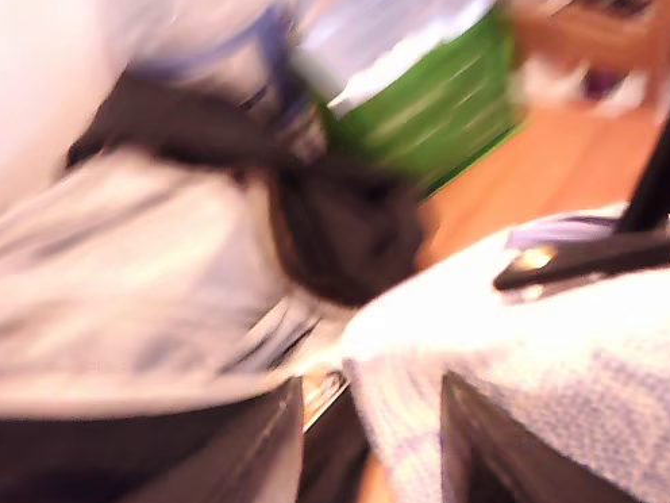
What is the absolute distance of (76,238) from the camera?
43.0 centimetres

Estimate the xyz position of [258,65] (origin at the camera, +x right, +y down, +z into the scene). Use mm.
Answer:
(-64, -157, 523)

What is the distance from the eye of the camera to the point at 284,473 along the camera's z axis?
111 millimetres

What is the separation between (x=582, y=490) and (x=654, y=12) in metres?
0.625

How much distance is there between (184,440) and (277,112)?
0.289m

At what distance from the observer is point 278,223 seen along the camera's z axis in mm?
449

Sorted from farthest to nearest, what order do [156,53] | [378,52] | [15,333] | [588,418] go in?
[156,53], [378,52], [15,333], [588,418]

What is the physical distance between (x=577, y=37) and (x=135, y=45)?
0.448m

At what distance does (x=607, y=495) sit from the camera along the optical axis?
81 millimetres

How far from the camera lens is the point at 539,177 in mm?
537

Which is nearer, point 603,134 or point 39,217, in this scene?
point 39,217

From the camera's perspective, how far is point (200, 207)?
43.5 cm

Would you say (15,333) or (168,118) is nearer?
(15,333)

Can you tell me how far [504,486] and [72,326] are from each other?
339mm

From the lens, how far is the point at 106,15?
52.4 centimetres

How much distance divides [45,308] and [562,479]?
366 mm

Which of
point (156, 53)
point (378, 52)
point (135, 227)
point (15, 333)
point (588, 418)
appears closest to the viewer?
point (588, 418)

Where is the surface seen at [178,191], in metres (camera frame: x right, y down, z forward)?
(-0.114, -0.044, 0.452)

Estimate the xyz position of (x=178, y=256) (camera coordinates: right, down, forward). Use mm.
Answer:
(-103, 3, 407)

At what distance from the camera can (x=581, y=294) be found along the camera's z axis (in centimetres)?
12.1

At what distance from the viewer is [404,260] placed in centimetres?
44.4

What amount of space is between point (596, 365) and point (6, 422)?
0.327 m

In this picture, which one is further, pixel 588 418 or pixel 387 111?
pixel 387 111
